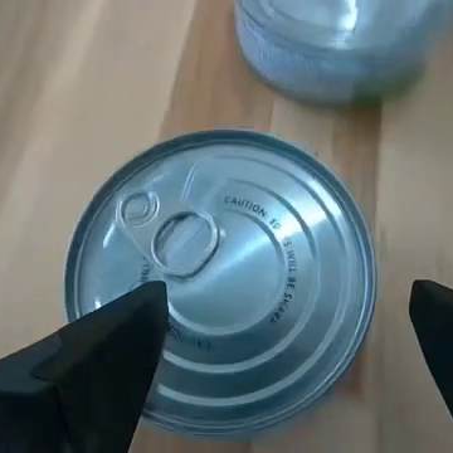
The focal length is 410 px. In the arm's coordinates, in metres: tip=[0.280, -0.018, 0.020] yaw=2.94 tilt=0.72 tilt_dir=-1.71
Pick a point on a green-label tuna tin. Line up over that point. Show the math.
Green-label tuna tin: at (224, 218)
Going straight down, the gripper lands at: (294, 301)
Gap right in the image ≈ -0.020 m
Gap up in the image ≈ 0.023 m
Image right, in the arm's axes = (cos(yaw), sin(yaw)) = (cos(2.94), sin(2.94)) = (-0.980, 0.200)
Image up, in the arm's axes = (-sin(yaw), cos(yaw)) = (-0.200, -0.980)
Move = gap right * image right + gap up * image up = -0.020 * (-0.980, 0.200) + 0.023 * (-0.200, -0.980) = (0.015, -0.027) m
Goal = tip + move = (0.280, -0.018) + (0.015, -0.027) = (0.295, -0.045) m
Distance to move = sqrt(0.015^2 + (-0.027)^2) = 0.031 m
Lined up already (within 0.02 m)? 0.031 >= 0.02, so no
